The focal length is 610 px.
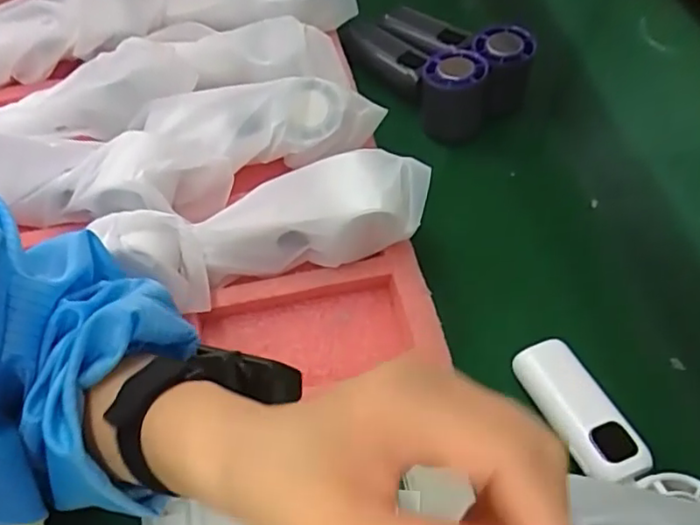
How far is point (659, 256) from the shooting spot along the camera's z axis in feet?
2.229

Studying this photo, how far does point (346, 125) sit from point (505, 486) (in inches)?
13.66

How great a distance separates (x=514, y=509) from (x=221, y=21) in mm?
488

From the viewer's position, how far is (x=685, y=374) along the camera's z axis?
72.4cm

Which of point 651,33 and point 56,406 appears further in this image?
point 651,33

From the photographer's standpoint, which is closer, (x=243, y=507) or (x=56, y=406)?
(x=243, y=507)

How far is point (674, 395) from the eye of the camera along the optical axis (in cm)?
73.1

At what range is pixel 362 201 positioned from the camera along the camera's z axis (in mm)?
414

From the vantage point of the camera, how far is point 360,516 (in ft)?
0.622

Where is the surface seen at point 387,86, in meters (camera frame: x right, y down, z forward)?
(0.033, -0.162, 0.573)

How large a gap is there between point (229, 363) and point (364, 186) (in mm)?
166

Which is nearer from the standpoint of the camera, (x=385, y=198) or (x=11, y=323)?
(x=11, y=323)

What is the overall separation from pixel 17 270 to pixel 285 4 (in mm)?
354

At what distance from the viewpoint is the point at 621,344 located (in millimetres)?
738

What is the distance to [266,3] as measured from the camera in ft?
1.729

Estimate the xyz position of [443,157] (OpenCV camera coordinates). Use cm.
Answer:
(8.2, -9.4, 56.3)

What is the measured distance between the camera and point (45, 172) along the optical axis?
0.436 metres

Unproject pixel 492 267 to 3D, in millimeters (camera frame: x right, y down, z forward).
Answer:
(156, 6, 692)

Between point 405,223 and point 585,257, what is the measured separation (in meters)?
0.349

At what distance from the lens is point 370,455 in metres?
0.186

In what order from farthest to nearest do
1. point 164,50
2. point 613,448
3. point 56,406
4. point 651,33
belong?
point 651,33 > point 164,50 > point 613,448 > point 56,406

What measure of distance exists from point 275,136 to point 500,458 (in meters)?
0.340

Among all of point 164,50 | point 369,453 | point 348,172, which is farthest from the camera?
point 164,50
